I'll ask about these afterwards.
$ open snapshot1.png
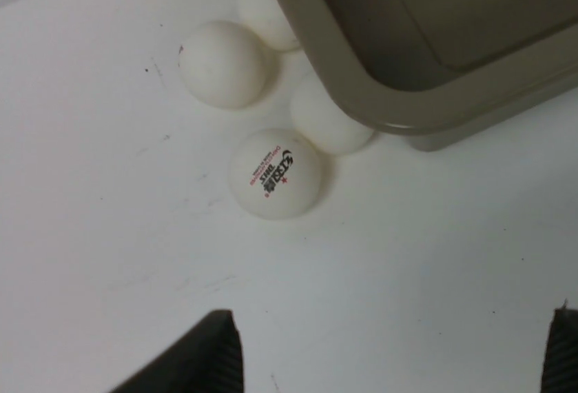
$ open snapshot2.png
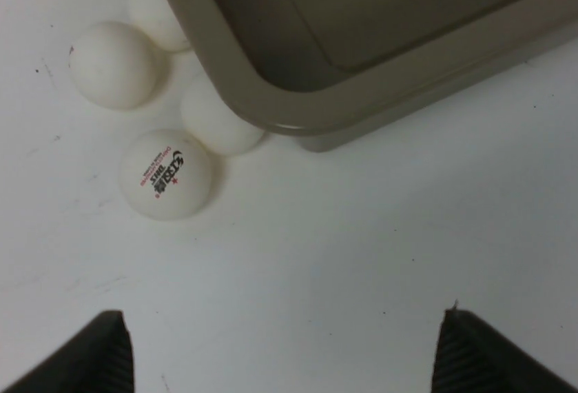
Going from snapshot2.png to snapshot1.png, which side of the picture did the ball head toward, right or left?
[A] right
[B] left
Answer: [A]
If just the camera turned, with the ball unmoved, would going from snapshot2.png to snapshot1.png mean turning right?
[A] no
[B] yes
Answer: [A]
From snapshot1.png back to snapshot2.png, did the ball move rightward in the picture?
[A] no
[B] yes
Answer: [A]
